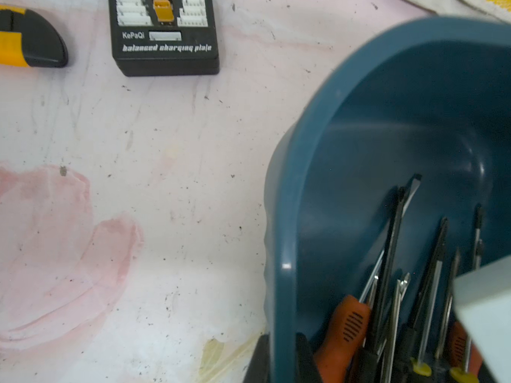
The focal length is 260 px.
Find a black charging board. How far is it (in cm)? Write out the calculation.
Position in the image: (161, 16)
Endpoints: (110, 30), (215, 28)
Span in pixels = sqrt((215 - 110)^2 + (30 - 28)^2) = 105 px
Physical span: about 6.9 cm
Distance from the camera = focal length * physical span / span in pixels = 260 * 6.9 / 105 = 17.1 cm
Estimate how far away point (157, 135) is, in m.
0.18
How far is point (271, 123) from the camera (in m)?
0.20
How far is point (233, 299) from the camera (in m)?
0.18
